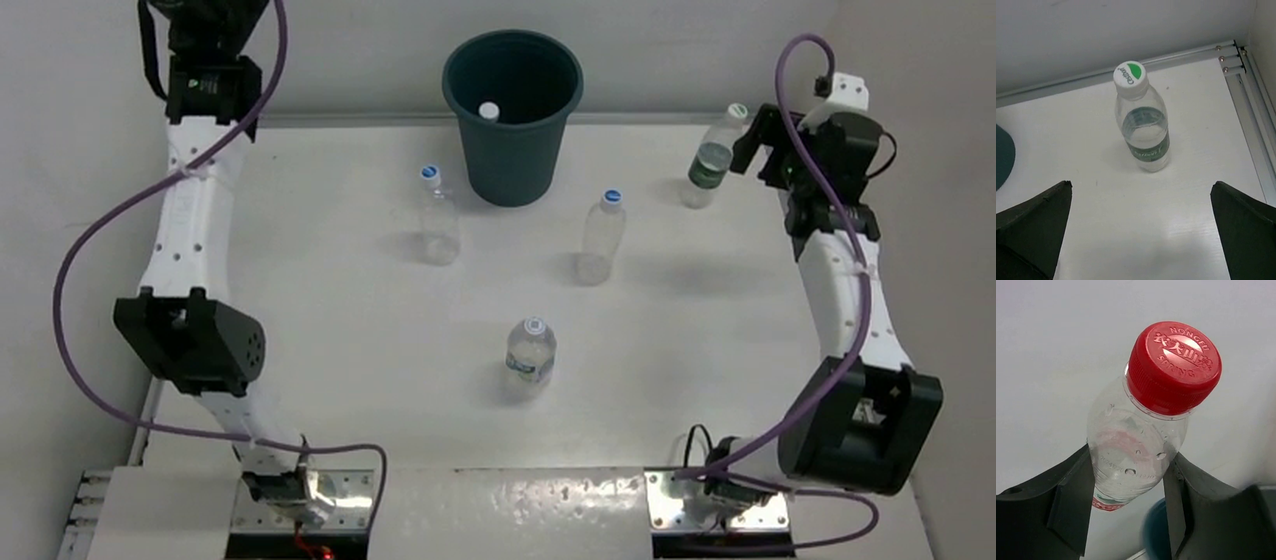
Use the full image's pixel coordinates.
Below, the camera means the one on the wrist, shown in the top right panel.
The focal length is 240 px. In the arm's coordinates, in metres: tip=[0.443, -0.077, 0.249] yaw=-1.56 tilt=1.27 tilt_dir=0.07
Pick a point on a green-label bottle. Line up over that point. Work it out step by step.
Green-label bottle: at (1143, 123)
Where the gripper would land: (1172, 229)
Gap right in the image ≈ -0.015 m
Gap up in the image ≈ 0.098 m
Image right, in the arm's axes = (cos(yaw), sin(yaw)) = (cos(-1.56), sin(-1.56)) = (0.011, -1.000)
Image up, in the arm's axes = (-sin(yaw), cos(yaw)) = (1.000, 0.011)
Move = gap right × image right + gap up × image up = -0.015 × (0.011, -1.000) + 0.098 × (1.000, 0.011) = (0.098, 0.016) m
New position = tip + move = (0.443, -0.077) + (0.098, 0.016) = (0.541, -0.061) m
Length of the move = √(0.098² + 0.016²) = 0.099 m
Lined up already (within 0.02 m)? 0.099 ≥ 0.02, so no
